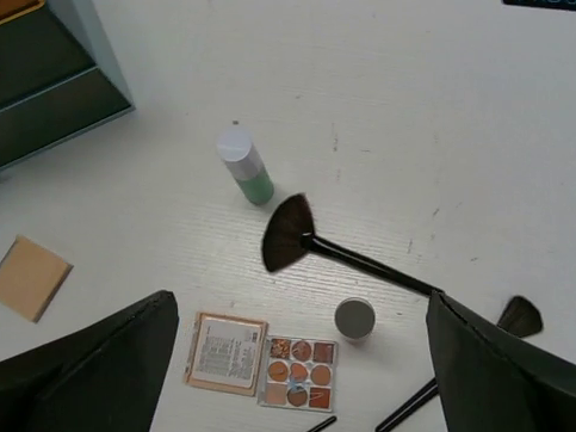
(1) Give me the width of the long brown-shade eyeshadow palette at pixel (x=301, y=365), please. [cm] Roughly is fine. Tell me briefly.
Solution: The long brown-shade eyeshadow palette at pixel (x=301, y=365) is approximately 7 cm in width.
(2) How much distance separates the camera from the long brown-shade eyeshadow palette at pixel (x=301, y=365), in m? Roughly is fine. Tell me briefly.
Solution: The long brown-shade eyeshadow palette at pixel (x=301, y=365) lies at roughly 0.45 m from the camera.
